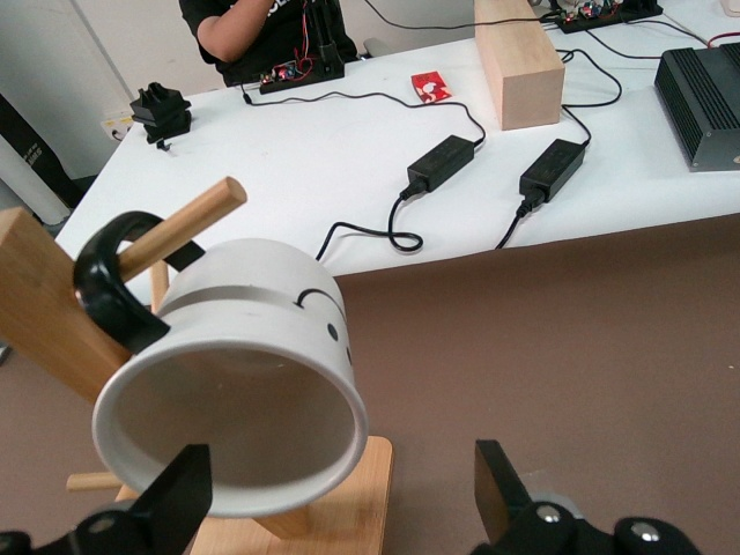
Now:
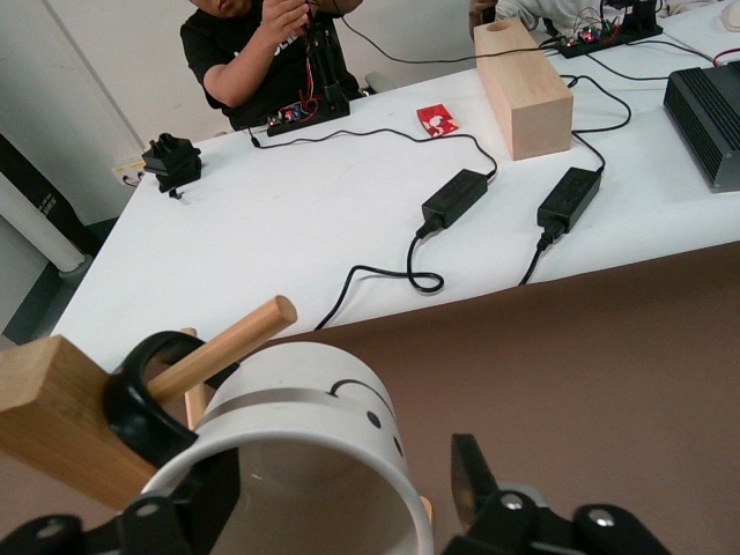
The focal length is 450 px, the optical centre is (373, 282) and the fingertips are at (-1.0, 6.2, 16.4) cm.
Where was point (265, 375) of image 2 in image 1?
[233, 270]
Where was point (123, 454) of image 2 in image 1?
[82, 330]
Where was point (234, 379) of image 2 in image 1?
[200, 268]
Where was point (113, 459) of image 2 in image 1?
[73, 334]
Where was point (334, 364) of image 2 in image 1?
[302, 271]
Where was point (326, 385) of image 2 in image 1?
[293, 293]
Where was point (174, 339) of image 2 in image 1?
[142, 221]
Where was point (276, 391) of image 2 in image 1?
[244, 289]
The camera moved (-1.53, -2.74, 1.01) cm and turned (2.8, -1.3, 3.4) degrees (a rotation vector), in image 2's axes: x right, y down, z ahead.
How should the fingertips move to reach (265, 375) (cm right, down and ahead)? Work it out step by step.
In image 1: (233, 270)
Lens distortion: small
Corrected for the turn = (233, 270) rotated by (-2.8, 1.3, -3.4) degrees = (244, 300)
Parallax in y = 300 − 375 = -75 px
Pixels from centre = 300 − 282 = 18 px
Depth = (focal length × move down − pixels from centre × move ahead) ÷ parallax = (450 × (-2.74) − 18 × 1.01) ÷ (-75) = (-1233 − 18.18) ÷ (-75) = -1251.18 ÷ (-75) = 16.7 cm
Right of the camera = (x − centre x) × depth ÷ focal length = (265 − 373) × 16.7 ÷ 450 = -4.0 cm
Down from the camera = (y − centre y) × depth ÷ focal length = (375 − 282) × 16.7 ÷ 450 = 3.5 cm
From the fingertips = (right, down, depth) − fingertips = (-4.0, 3.5, 16.7) − (-1.0, 6.2, 16.4) = (-3.0, -2.7, 0.3) cm
If I closed now, would that point be between the fingertips? no
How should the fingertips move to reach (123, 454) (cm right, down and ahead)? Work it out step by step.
In image 1: (82, 330)
Lens distortion: small
Corrected for the turn = (82, 330) rotated by (-2.8, 1.3, -3.4) degrees = (98, 368)
Parallax in y = 368 − 454 = -86 px
Pixels from centre = 368 − 282 = 86 px
Depth = (focal length × move down − pixels from centre × move ahead) ÷ parallax = (450 × (-2.74) − 86 × 1.01) ÷ (-86) = (-1233 − 86.86) ÷ (-86) = -1319.86 ÷ (-86) = 15.3 cm
Right of the camera = (x − centre x) × depth ÷ focal length = (123 − 373) × 15.3 ÷ 450 = -8.5 cm
Down from the camera = (y − centre y) × depth ÷ focal length = (454 − 282) × 15.3 ÷ 450 = 5.8 cm
From the fingertips = (right, down, depth) − fingertips = (-8.5, 5.8, 15.3) − (-1.0, 6.2, 16.4) = (-7.5, -0.4, -1.1) cm
If I closed now, would that point be between the fingertips? no
